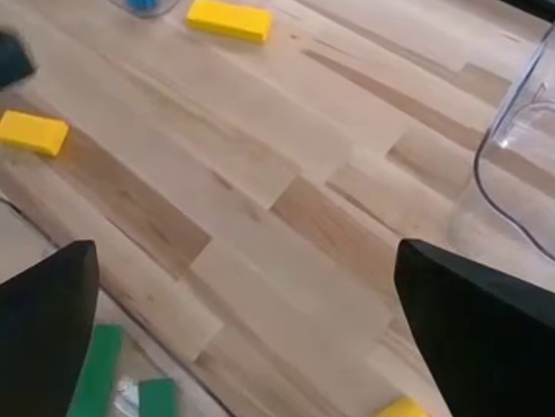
Prompt: Within 1 centimeter, is the end effector aimed at the small yellow block at (229,19)? (Y/N)
Response: N

Prompt: From the fingertips, how far forward (along the gripper axis) is the small yellow block at (229,19)?
Response: about 39.1 centimeters

Prompt: Is the green block at (159,392) at a distance of less than 20 centimeters from the tips of the gripper fingers? (Y/N)
Response: N

